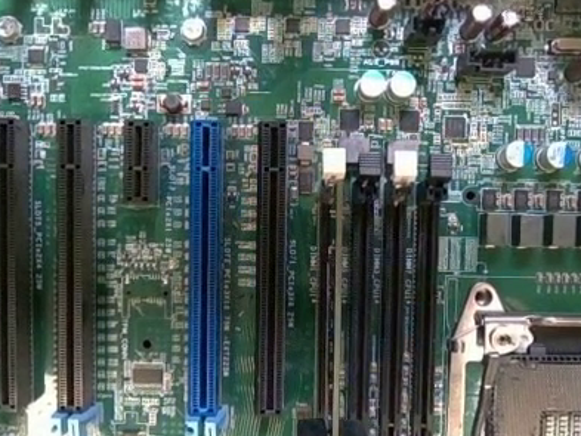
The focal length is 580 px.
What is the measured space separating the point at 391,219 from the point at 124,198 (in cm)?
8.2

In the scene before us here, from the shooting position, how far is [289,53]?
188 mm

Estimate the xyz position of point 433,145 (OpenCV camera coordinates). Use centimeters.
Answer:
(4.5, -2.3, 18.7)

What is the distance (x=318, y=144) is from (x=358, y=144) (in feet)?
0.041

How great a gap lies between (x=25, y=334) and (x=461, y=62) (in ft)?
0.521

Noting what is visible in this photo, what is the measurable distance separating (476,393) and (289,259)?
0.243ft

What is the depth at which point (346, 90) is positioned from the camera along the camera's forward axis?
0.615 feet

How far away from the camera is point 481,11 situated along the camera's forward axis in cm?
17.8

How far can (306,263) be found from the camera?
0.604ft

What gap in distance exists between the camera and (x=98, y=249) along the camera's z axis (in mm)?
184

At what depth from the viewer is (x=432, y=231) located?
7.16 inches

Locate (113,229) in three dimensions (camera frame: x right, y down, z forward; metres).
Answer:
(-0.056, 0.004, 0.184)

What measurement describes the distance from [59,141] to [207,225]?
51 mm

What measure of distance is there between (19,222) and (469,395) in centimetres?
15.1

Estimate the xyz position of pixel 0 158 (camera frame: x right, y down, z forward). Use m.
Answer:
(-0.086, -0.018, 0.174)

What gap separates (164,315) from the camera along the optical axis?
18.3 centimetres

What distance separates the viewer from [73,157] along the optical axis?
0.177 meters

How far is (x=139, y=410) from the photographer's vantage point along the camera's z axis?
0.181 m
